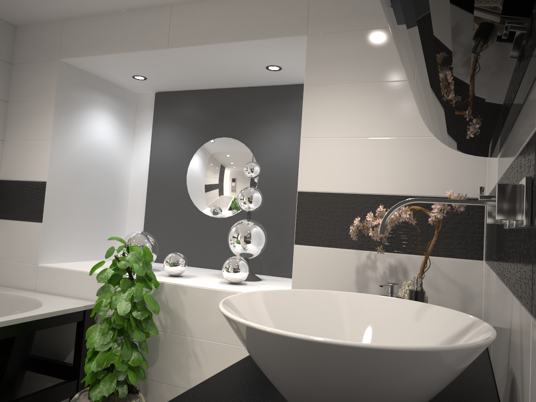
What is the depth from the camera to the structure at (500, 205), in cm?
93.4
